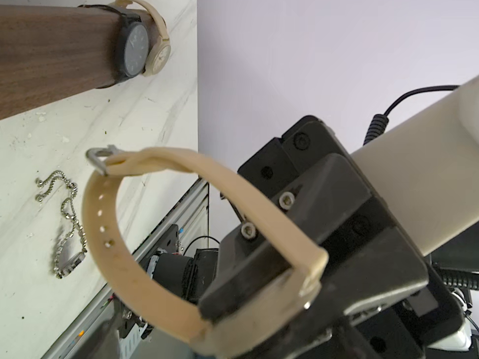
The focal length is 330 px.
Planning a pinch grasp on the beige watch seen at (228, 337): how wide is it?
Roughly 2.6 inches.
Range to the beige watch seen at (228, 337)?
The camera is 3.0 inches from the beige watch seen at (228, 337).
